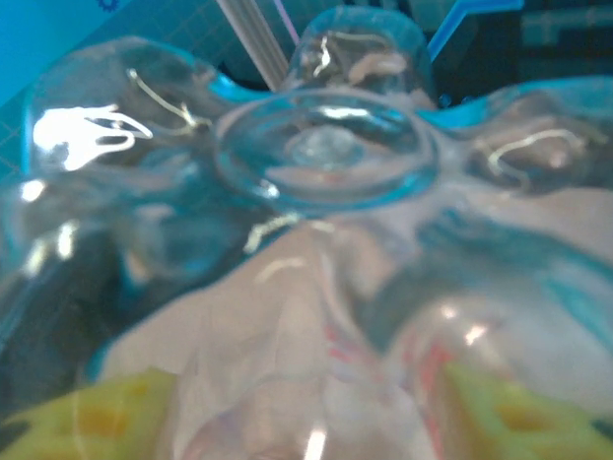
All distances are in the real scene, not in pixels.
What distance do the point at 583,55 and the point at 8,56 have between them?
680 mm

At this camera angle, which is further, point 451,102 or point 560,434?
point 451,102

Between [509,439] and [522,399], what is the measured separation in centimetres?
1.8

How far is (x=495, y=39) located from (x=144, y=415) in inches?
19.43

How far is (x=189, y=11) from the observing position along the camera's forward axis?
0.63 meters

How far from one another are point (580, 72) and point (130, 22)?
1.956ft

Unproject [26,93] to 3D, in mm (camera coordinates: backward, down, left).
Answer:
(-527, -189, 386)

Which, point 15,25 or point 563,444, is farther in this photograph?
point 15,25

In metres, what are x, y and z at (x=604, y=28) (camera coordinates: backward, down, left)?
(-0.350, -0.184, -0.271)

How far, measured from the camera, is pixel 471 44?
17.72 inches

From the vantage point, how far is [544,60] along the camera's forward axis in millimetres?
406

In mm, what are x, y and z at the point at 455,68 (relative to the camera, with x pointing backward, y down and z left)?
(-489, -205, -189)

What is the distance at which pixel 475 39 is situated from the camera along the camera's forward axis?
44.2cm

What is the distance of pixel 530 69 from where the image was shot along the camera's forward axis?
1.390ft

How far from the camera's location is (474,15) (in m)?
0.42

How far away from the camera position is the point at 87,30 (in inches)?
21.62

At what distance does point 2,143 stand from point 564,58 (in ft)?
2.29

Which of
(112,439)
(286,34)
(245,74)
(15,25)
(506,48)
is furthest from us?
(245,74)

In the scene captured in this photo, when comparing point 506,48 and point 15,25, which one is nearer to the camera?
point 506,48

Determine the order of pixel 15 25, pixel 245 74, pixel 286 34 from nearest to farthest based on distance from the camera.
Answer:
pixel 15 25 < pixel 286 34 < pixel 245 74

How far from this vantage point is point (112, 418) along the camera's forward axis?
0.07m

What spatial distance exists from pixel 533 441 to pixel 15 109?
66.7 cm

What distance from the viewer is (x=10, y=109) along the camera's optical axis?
20.54 inches
